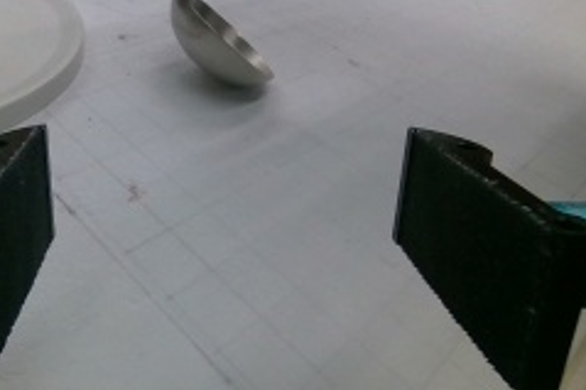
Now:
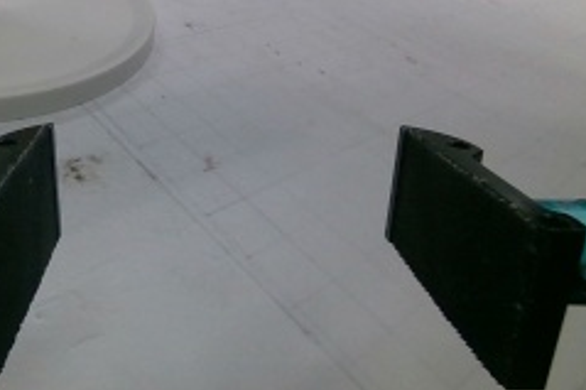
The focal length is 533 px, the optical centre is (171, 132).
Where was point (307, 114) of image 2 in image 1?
[243, 129]
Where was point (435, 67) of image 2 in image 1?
[378, 69]
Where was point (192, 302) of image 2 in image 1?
[105, 356]
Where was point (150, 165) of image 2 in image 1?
[70, 198]
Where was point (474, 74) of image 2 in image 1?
[418, 75]
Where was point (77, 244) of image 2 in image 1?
out of view
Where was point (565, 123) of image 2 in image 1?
[507, 123]
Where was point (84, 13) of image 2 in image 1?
[7, 31]
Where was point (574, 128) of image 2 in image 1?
[517, 128]
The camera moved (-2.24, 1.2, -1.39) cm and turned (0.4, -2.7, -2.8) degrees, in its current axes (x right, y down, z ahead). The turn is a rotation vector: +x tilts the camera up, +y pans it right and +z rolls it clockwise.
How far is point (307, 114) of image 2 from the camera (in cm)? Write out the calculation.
Same point in image 1: (243, 129)
Lens distortion: small
Corrected for the turn = (243, 129) rotated by (-0.4, 2.7, 2.8) degrees = (269, 137)
Shift in x = 269 − 307 = -38 px
Pixels from centre = 269 − 171 = 98 px
Depth = (focal length × move right − pixels from centre × move ahead) ÷ shift = (533 × (-2.24) − 98 × (-1.39)) ÷ (-38) = (-1193.92 − (-136.22)) ÷ (-38) = -1057.7 ÷ (-38) = 27.8 cm
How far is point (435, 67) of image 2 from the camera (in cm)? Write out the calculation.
Same point in image 1: (378, 69)
Lens distortion: small
Corrected for the turn = (378, 69) rotated by (-0.4, 2.7, 2.8) degrees = (410, 83)
Shift in x = 410 − 435 = -25 px
Pixels from centre = 410 − 171 = 239 px
Depth = (focal length × move right − pixels from centre × move ahead) ÷ shift = (533 × (-2.24) − 239 × (-1.39)) ÷ (-25) = (-1193.92 − (-332.21)) ÷ (-25) = -861.71 ÷ (-25) = 34.5 cm
